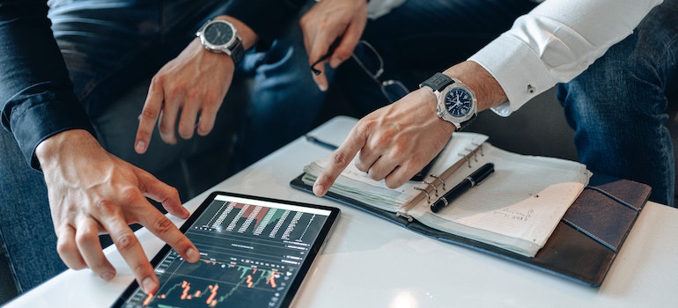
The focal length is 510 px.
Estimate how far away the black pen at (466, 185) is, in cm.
75.8
